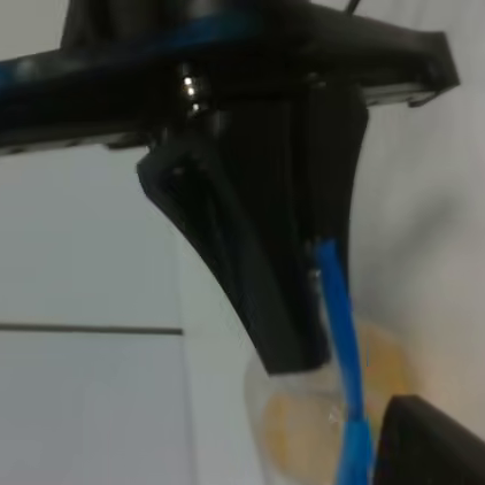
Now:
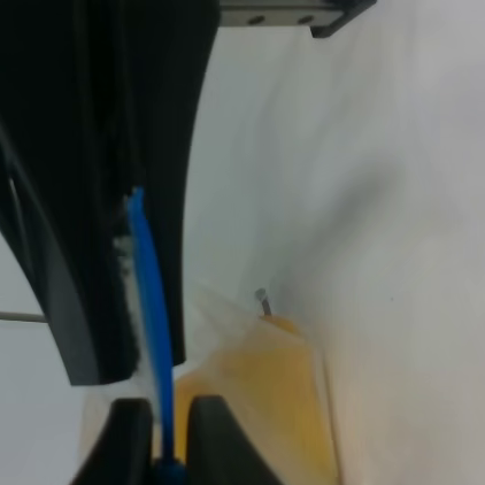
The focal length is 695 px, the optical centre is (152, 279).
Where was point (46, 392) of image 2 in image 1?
[158, 381]
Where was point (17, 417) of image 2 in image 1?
[134, 405]
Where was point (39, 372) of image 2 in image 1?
[151, 363]
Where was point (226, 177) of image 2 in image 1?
hidden
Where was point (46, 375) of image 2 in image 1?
[157, 365]
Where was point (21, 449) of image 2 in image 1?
[140, 434]
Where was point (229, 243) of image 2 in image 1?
hidden
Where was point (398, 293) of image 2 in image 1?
out of view
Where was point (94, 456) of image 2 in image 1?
on the gripper
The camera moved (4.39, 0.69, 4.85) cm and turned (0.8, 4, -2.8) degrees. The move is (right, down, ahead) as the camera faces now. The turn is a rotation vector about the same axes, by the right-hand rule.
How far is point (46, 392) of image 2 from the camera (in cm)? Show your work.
Same point in image 1: (158, 381)
Lens distortion: small
Without the rotation = (158, 381) rotated by (-0.8, -4, 2.8) degrees = (104, 390)
Parallax in x = 104 - 46 = 58 px
Pixels from centre = 104 - 152 = -48 px
Depth = (focal length * move right - pixels from centre * move ahead) / parallax = (695 * 4.39 - (-48) * 4.85) / 58 = (3051.05 - (-232.8)) / 58 = 3283.85 / 58 = 56.6 cm
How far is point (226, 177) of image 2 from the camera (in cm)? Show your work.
Same point in image 1: hidden, so can't triangulate
Depth ≈ 39.6 cm
